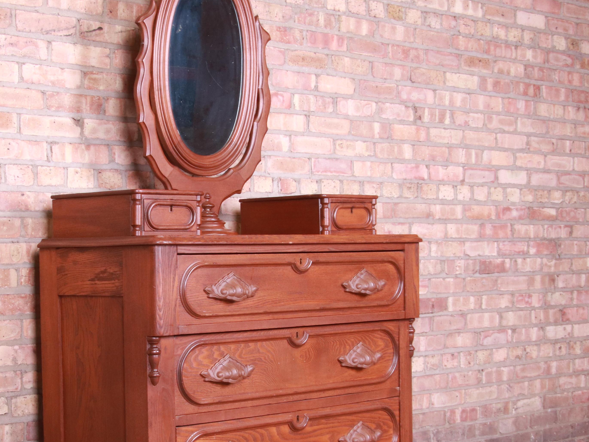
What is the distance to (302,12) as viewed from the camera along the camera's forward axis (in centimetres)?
433

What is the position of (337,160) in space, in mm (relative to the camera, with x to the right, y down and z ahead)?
(170, -242, 4451)

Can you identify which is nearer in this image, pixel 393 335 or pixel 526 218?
pixel 393 335

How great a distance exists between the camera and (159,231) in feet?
10.1

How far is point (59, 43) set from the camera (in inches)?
137

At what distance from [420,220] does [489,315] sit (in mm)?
626

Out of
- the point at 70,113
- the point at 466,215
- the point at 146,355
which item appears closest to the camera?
the point at 146,355

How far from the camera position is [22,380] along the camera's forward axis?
335 centimetres

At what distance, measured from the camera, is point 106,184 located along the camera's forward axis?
3603 mm

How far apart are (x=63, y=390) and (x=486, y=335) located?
2390 mm

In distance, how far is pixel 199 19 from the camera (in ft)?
12.1

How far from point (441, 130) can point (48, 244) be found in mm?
2203

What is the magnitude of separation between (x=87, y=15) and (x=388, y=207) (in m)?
1.65

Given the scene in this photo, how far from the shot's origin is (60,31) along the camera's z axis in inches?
137

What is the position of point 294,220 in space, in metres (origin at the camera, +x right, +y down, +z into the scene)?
(0.00, 0.00, 3.70)

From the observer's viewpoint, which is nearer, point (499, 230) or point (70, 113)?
point (70, 113)

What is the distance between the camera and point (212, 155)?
373 cm

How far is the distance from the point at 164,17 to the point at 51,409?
51.7 inches

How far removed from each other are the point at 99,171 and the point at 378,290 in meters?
1.01

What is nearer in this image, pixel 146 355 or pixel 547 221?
pixel 146 355

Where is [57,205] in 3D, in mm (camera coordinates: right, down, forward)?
(-728, -49, 3301)

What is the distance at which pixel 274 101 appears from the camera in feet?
13.8

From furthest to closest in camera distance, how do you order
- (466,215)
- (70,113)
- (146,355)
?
1. (466,215)
2. (70,113)
3. (146,355)
